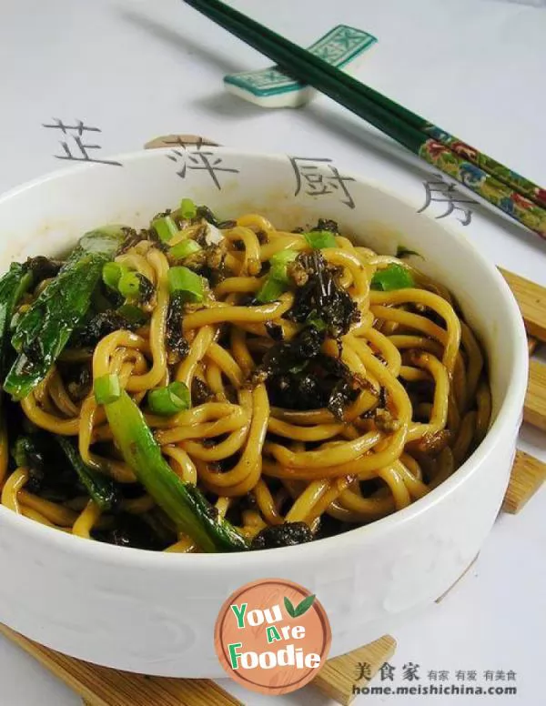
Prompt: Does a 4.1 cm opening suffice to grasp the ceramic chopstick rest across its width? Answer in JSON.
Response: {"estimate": true}

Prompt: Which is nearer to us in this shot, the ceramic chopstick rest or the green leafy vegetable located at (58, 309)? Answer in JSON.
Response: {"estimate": "green leafy vegetable"}

